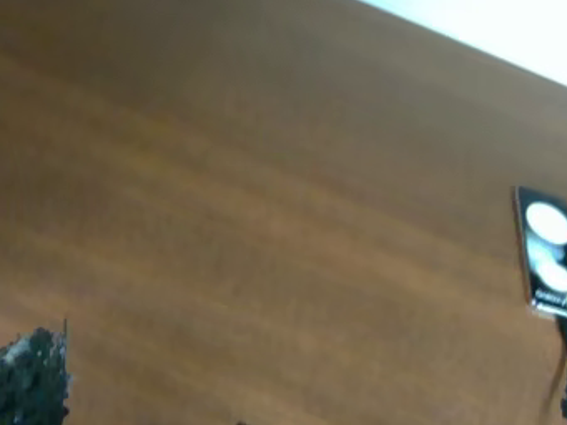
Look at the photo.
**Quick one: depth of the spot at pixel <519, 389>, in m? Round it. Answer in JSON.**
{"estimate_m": 0.45}

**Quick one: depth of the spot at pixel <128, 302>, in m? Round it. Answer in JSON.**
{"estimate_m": 0.43}

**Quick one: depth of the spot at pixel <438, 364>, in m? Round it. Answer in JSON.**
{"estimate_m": 0.45}

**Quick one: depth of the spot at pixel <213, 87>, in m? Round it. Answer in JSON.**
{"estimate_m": 0.61}

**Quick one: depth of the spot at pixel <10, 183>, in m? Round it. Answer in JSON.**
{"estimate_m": 0.47}

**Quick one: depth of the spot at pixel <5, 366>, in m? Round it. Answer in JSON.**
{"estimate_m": 0.09}

